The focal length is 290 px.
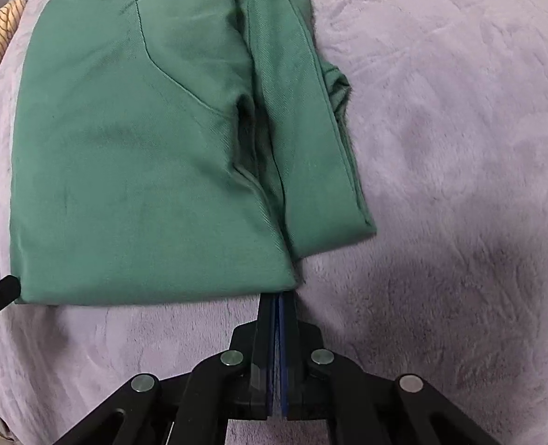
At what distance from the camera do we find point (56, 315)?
15.8cm

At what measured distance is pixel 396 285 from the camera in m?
0.091

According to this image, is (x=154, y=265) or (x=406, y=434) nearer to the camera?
(x=406, y=434)

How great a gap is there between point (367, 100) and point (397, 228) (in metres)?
0.052

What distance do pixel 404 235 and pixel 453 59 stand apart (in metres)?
0.077

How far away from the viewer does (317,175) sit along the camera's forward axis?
10.1cm

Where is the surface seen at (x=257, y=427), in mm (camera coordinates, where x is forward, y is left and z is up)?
(97, 7, -86)

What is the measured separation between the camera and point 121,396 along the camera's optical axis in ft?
0.193

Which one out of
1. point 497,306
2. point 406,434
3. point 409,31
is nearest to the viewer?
point 406,434

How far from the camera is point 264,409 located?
0.209 feet

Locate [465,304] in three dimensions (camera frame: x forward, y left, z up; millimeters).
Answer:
(79, -66, -28)

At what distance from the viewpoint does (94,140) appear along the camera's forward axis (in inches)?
5.09

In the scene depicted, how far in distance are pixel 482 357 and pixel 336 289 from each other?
0.063m

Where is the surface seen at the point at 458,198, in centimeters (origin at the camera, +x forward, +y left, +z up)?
(8.4, -6.4, 0.9)

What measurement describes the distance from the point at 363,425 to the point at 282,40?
5.48 inches

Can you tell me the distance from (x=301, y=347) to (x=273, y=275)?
0.029 m

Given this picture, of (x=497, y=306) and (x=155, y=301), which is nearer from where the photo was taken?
(x=497, y=306)

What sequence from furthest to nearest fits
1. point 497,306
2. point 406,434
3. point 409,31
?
point 409,31
point 497,306
point 406,434

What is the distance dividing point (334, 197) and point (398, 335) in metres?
0.054

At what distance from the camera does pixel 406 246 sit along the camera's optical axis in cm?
9.1

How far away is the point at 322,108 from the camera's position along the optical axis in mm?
101

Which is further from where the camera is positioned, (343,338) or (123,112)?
(123,112)

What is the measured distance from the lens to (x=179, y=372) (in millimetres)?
114
